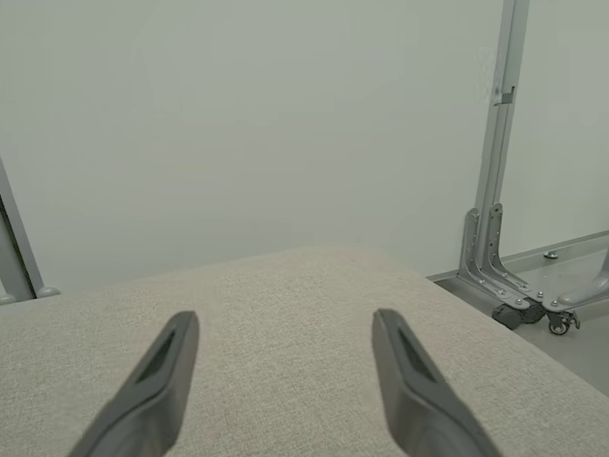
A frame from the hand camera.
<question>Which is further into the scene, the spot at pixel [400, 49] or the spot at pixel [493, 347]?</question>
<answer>The spot at pixel [400, 49]</answer>
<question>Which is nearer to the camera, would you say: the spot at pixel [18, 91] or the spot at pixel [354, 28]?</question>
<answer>The spot at pixel [18, 91]</answer>
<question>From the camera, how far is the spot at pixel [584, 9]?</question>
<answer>Approx. 1003 mm</answer>
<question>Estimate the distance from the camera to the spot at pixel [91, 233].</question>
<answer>Approx. 757 mm</answer>
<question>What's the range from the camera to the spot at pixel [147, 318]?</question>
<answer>Approx. 387 mm</answer>
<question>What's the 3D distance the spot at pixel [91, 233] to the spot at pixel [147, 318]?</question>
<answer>Approx. 446 mm</answer>
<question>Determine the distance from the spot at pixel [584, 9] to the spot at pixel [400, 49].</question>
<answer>Approx. 455 mm</answer>
